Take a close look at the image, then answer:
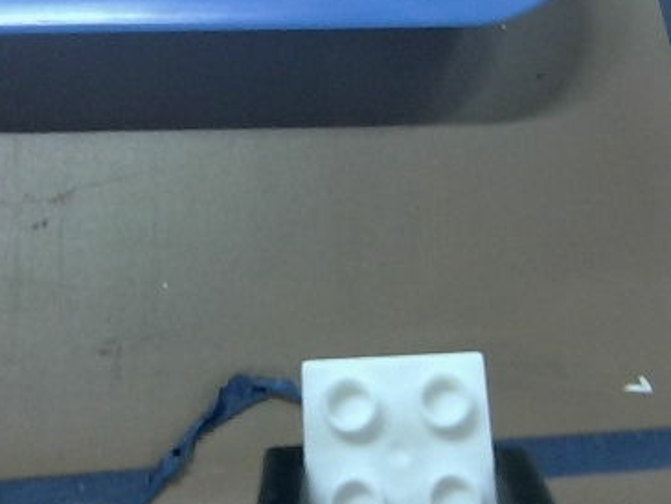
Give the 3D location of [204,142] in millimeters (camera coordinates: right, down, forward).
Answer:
(-37, -31, 239)

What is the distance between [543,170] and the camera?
0.240 m

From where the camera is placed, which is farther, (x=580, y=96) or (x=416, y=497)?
(x=580, y=96)

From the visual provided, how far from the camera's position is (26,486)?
21.3 centimetres

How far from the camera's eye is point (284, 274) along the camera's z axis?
0.753 ft

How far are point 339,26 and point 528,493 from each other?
4.94 inches

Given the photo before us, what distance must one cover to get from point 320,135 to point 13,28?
0.085m

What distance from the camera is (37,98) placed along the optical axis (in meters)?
0.242

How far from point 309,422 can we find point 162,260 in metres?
0.096

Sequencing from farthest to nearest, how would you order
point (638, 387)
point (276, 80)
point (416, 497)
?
1. point (276, 80)
2. point (638, 387)
3. point (416, 497)

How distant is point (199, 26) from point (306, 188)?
5.3 cm

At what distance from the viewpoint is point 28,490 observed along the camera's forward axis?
0.212 meters

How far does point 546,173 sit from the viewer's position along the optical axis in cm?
24.0

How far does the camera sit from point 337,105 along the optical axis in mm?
244

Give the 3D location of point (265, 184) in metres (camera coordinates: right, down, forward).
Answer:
(-0.019, -0.019, 0.236)

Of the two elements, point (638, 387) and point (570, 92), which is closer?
point (638, 387)

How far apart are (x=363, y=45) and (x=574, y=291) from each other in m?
0.093

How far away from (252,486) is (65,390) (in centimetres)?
5.3

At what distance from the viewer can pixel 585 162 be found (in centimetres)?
24.1

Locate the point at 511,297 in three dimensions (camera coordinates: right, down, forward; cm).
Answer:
(4.7, 1.2, 23.0)

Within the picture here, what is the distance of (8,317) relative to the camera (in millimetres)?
224

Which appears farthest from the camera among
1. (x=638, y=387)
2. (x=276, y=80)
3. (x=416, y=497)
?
(x=276, y=80)
